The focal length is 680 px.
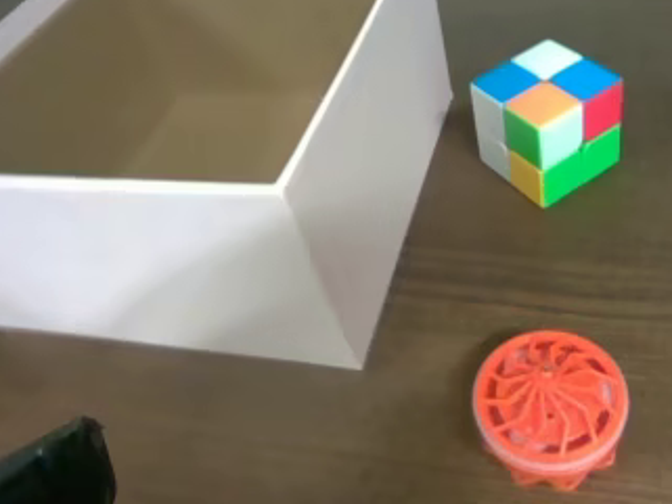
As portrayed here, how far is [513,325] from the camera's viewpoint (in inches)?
10.84

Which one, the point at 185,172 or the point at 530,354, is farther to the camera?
the point at 185,172

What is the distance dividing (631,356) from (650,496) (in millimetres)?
54

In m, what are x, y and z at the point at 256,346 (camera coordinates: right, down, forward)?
(-0.031, 0.038, 0.291)

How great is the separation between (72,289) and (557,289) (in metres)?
0.20

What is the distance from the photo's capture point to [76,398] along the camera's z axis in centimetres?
31.2

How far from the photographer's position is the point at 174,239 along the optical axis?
0.792 feet

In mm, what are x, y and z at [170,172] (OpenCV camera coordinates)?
(-92, -46, 403)

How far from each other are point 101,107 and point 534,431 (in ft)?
0.97

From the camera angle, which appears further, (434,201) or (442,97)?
(442,97)

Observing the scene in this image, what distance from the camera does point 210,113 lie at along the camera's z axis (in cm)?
43.3

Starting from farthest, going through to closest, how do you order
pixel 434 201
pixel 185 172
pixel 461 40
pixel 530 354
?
pixel 461 40, pixel 185 172, pixel 434 201, pixel 530 354

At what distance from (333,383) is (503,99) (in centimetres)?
14.3

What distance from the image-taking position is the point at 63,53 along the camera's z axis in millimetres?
365

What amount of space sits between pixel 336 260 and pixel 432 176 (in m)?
0.12

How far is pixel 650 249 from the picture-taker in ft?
0.92

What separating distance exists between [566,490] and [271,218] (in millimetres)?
134

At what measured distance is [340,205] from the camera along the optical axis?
0.25 metres

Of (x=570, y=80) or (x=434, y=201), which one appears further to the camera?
(x=434, y=201)

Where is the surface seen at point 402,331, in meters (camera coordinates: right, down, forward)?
(0.029, 0.033, 0.288)

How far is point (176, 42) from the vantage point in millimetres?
421

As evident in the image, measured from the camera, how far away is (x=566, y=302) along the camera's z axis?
275 millimetres

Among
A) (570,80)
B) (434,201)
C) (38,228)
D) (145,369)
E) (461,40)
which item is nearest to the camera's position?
(38,228)
